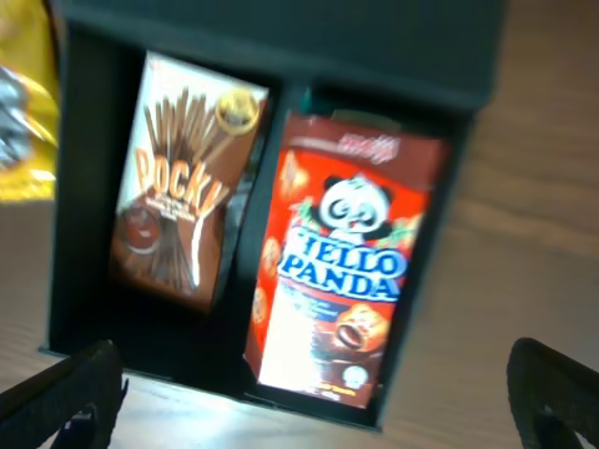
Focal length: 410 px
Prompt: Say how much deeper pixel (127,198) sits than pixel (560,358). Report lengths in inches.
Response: Approx. 7.0in.

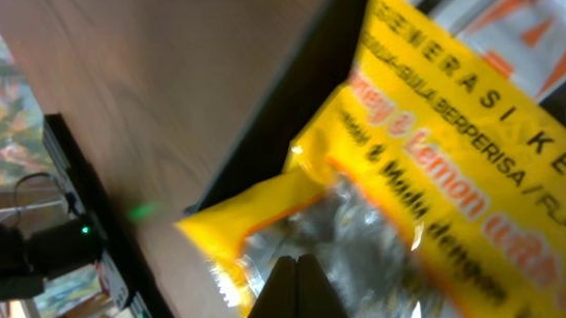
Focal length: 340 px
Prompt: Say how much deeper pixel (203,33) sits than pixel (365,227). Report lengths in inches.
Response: Approx. 6.2in.

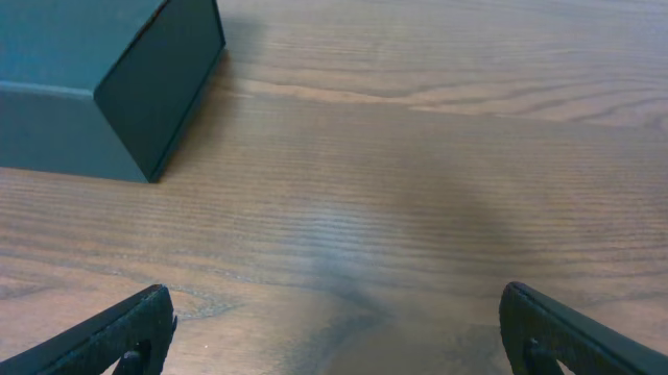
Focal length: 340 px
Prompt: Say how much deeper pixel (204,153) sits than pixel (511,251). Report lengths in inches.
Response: Approx. 1.6in.

